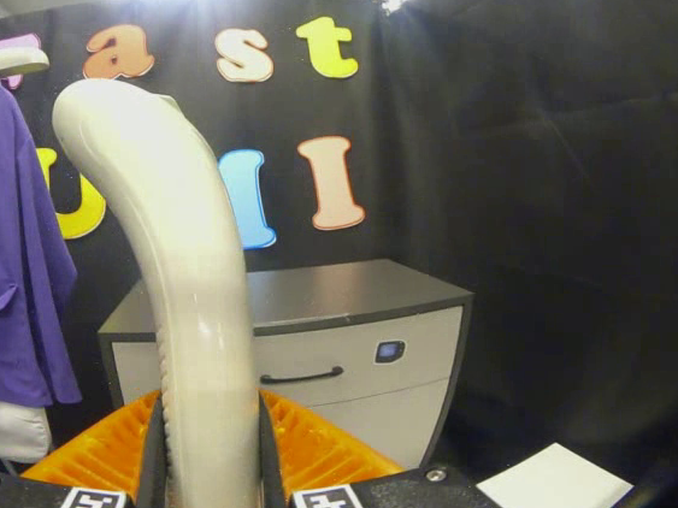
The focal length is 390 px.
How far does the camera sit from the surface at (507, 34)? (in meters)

0.682

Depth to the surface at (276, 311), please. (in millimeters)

543

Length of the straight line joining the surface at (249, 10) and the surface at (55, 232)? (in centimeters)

109.2

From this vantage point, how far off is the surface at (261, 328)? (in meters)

0.492

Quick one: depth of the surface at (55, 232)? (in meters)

0.466

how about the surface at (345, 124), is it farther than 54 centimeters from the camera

Yep.

